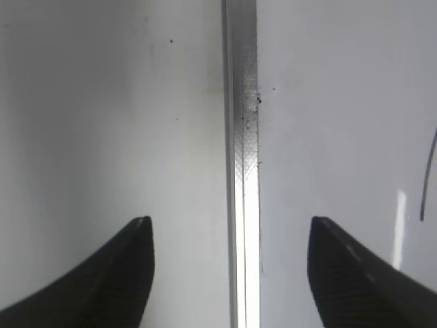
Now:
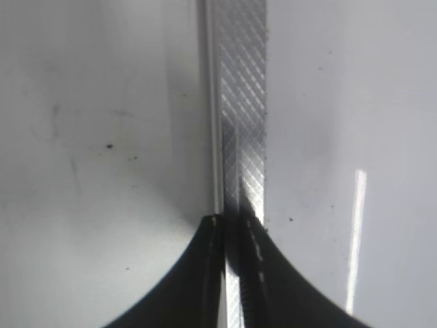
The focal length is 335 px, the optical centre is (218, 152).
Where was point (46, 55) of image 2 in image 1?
out of view
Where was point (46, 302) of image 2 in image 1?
[130, 133]
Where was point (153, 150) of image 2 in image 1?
[194, 46]
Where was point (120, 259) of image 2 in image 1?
[172, 112]
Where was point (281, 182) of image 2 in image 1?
[268, 71]
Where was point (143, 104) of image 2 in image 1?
[190, 18]
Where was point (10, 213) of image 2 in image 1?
[117, 75]
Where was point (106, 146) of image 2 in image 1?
[169, 41]
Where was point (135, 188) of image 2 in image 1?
[183, 68]
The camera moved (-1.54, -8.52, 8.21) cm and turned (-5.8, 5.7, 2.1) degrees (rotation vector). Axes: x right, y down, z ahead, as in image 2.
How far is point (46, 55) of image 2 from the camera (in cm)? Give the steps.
Match in image 1: out of view, so can't triangulate
Depth by eye ≈ 10.2 cm
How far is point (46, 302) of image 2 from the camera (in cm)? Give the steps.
Match in image 1: (130, 133)
Lens distortion: small
With the camera's turn undone = (130, 133) rotated by (5.8, -5.7, -2.1) degrees = (91, 101)
Shift in y = 101 - 302 = -201 px
Pixels from centre = 101 - 152 = -51 px
Depth = (focal length × move down - pixels from centre × move ahead) / shift = (335 × (-8.52) - (-51) × 8.21) / (-201) = (-2854.2 - (-418.71)) / (-201) = -2435.49 / (-201) = 12.1 cm
